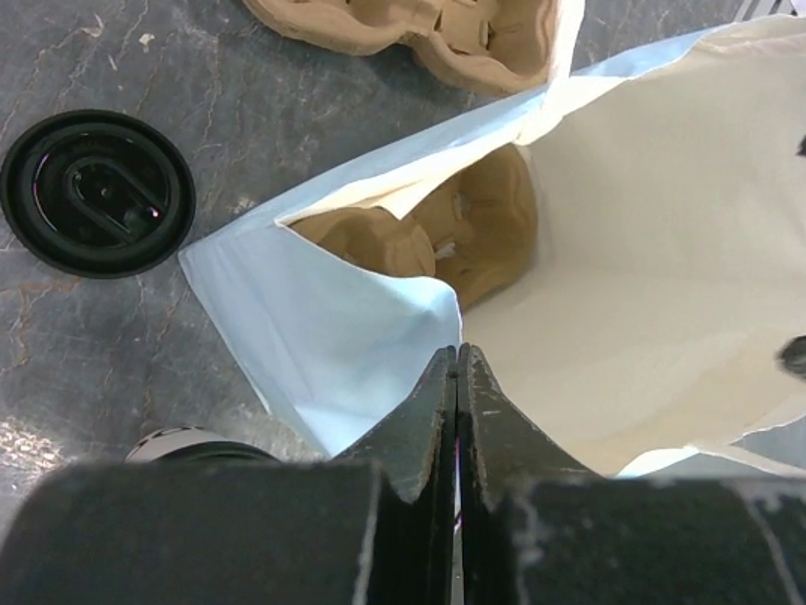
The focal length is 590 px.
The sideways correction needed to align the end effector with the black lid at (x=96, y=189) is 18.5 cm to the left.
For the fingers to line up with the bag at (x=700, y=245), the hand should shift 12.3 cm to the right.
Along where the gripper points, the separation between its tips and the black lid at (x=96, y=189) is 14.5 cm.
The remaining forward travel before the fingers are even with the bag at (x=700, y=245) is 12.4 cm.
